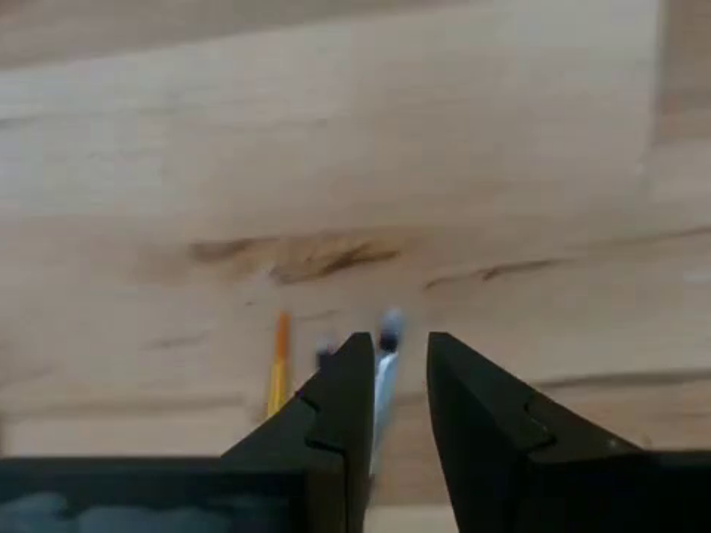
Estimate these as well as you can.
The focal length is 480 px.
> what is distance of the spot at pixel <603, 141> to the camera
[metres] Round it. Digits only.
0.10
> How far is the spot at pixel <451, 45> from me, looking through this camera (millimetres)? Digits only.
94
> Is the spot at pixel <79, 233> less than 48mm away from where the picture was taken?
Nope
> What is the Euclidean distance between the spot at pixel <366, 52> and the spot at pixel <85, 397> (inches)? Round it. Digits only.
5
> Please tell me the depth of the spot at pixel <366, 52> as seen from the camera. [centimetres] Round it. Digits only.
10
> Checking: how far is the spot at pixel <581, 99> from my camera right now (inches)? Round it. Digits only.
4
